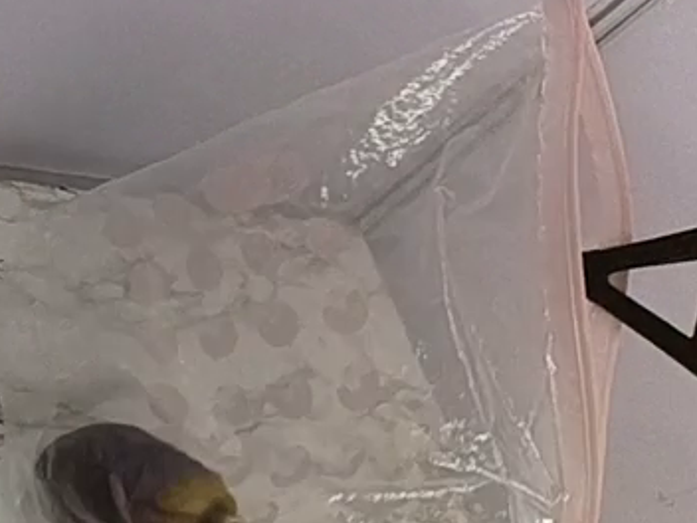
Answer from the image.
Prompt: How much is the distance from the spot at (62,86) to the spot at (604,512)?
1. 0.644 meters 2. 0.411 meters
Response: 1

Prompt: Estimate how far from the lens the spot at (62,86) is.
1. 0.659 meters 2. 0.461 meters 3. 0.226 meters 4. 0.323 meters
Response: 2

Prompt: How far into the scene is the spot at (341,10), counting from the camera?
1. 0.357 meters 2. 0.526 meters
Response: 2

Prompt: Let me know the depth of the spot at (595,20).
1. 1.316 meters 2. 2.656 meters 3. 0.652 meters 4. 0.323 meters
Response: 3

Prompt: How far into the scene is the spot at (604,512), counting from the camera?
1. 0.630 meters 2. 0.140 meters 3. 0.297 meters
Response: 1

